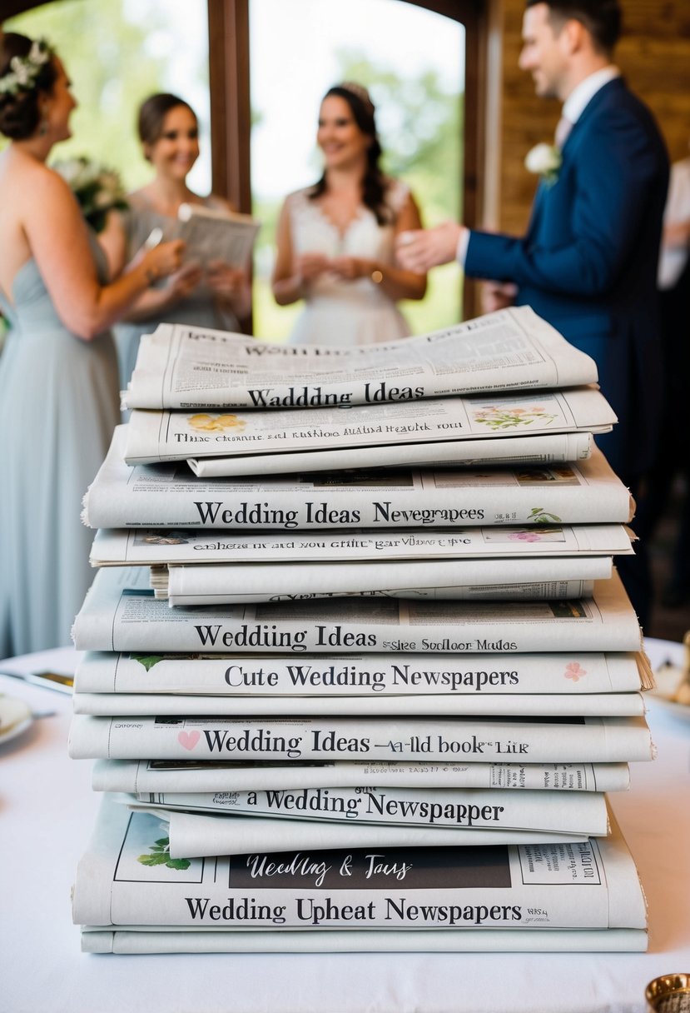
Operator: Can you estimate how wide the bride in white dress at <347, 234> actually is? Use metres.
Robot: 0.38
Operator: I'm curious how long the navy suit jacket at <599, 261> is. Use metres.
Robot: 0.78
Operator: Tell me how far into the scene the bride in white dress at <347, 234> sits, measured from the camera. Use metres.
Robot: 4.28
